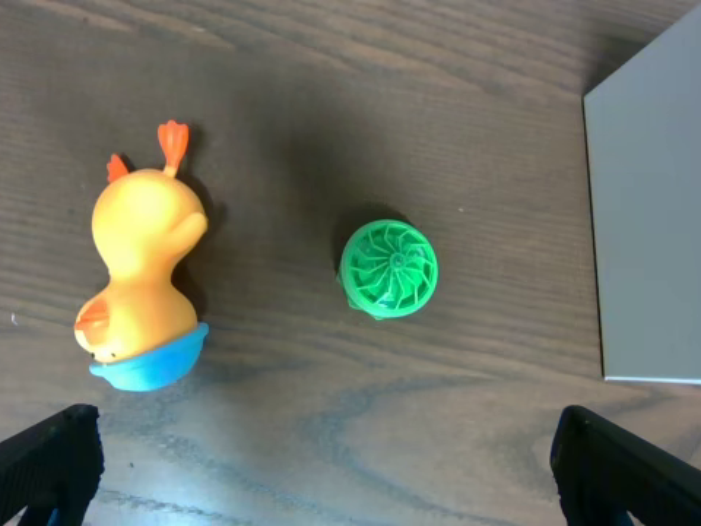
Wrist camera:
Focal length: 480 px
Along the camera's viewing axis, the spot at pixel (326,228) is 0.272 m out.
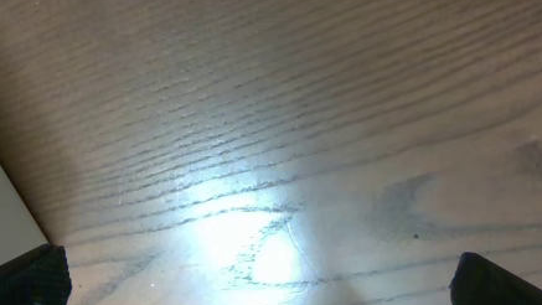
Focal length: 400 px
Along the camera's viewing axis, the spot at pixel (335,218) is 0.228 m out.
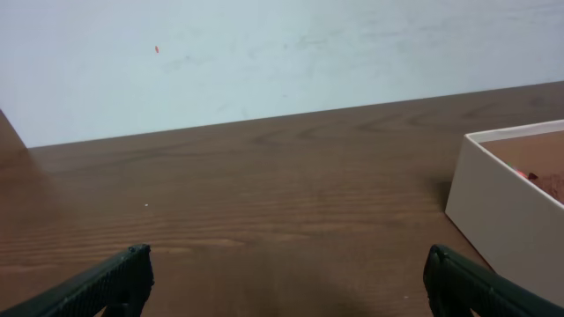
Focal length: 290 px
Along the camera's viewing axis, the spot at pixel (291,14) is 0.500 m out.
